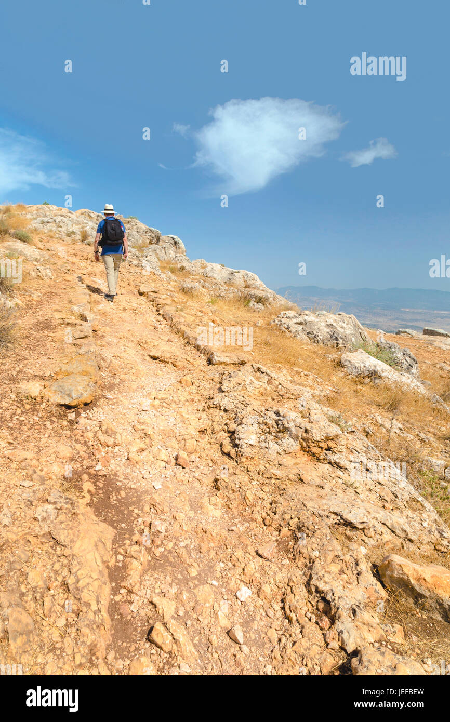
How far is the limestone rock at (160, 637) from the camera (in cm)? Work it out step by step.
Endpoints: (150, 630), (172, 647)
True size ~ 22.6 cm
Size in the image = sqrt((172 - 150)**2 + (647 - 630)**2) = 28 px
Focal length ~ 300 px
Depth = focal length * true size / size in the image = 300 * 22.6 / 28 = 242.1 cm
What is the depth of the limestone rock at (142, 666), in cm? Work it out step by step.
Endpoints: (128, 672), (156, 672)
True size ~ 21.8 cm
Size in the image = 156 - 128 = 28 px
Depth = focal length * true size / size in the image = 300 * 21.8 / 28 = 233.6 cm
